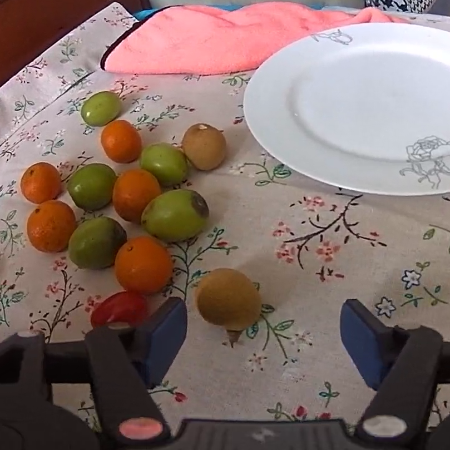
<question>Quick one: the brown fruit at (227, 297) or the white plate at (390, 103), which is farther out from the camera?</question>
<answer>white plate</answer>
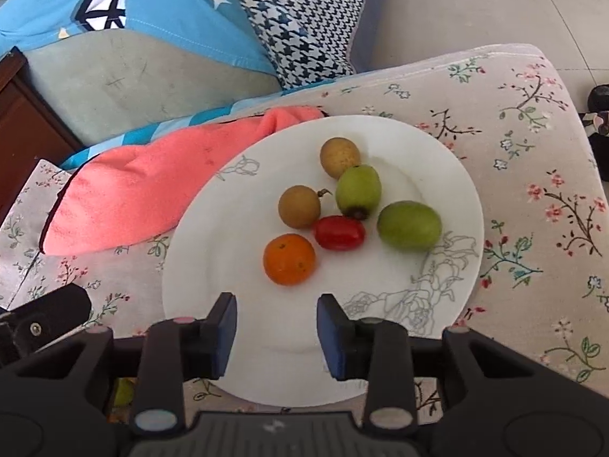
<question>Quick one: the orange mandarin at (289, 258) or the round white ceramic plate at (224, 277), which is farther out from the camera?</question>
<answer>round white ceramic plate</answer>
